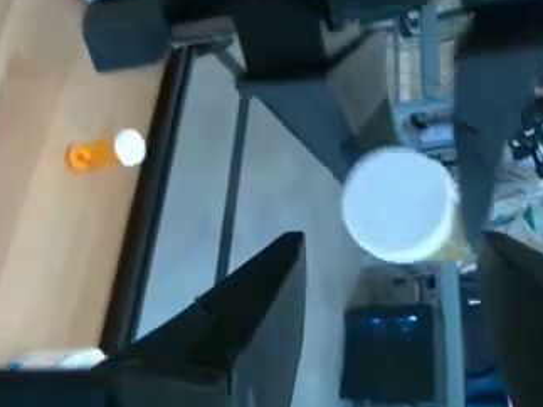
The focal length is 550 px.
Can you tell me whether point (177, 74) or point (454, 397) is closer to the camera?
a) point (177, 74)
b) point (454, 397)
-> a) point (177, 74)
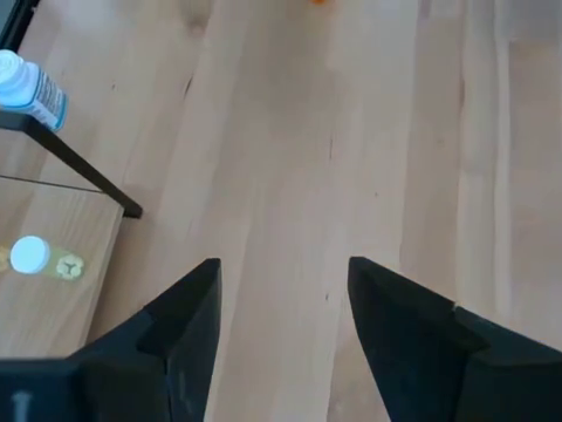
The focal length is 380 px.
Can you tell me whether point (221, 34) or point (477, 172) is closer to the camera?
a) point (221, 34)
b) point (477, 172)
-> b) point (477, 172)
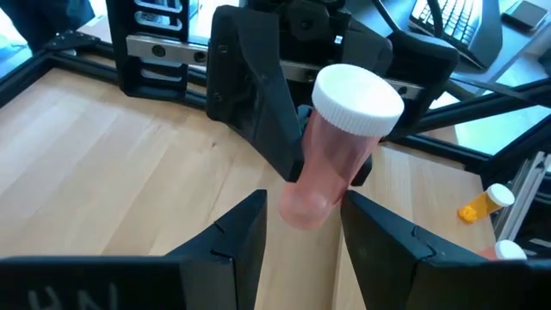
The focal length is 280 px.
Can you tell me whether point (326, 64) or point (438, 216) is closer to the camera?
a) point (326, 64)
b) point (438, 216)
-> a) point (326, 64)
